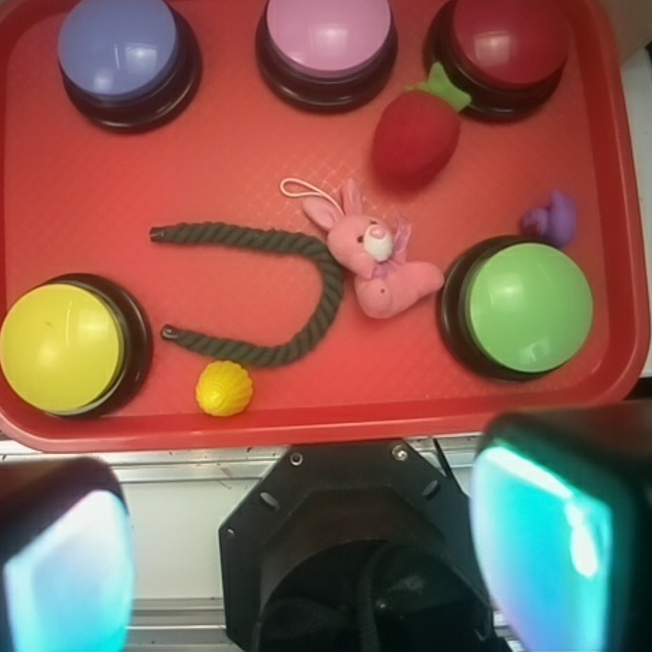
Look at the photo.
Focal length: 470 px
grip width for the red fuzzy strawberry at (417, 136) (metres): 0.043
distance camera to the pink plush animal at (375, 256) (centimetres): 25.1
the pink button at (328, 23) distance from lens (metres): 0.251
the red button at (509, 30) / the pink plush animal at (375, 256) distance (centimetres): 15.2
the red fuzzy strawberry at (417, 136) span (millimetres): 69
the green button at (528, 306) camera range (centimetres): 24.9
